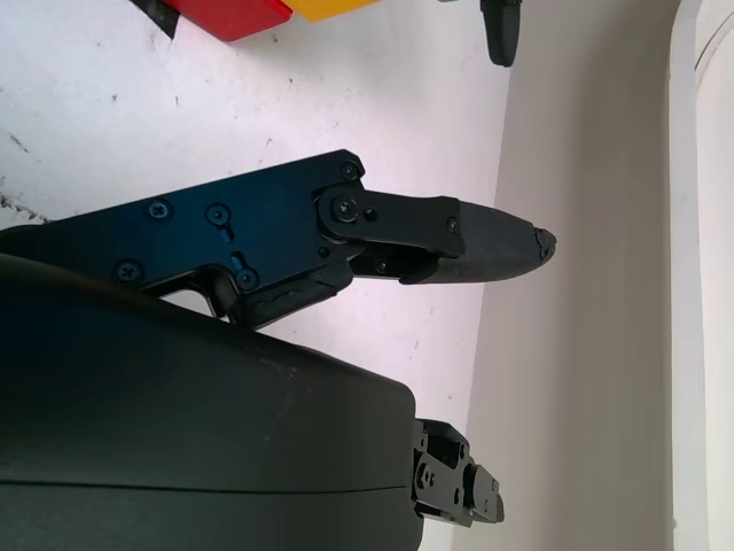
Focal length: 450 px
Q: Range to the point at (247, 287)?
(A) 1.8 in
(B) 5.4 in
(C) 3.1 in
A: (C) 3.1 in
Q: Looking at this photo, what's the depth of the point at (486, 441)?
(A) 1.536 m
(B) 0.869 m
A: (B) 0.869 m
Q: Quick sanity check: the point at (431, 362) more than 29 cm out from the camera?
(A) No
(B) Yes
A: (B) Yes
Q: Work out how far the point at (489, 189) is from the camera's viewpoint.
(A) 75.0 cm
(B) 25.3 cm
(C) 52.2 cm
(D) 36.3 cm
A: (A) 75.0 cm
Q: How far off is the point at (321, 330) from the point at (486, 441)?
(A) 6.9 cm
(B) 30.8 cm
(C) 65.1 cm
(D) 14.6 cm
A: (C) 65.1 cm
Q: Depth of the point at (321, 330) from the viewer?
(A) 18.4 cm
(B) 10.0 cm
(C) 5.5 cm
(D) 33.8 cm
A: (D) 33.8 cm
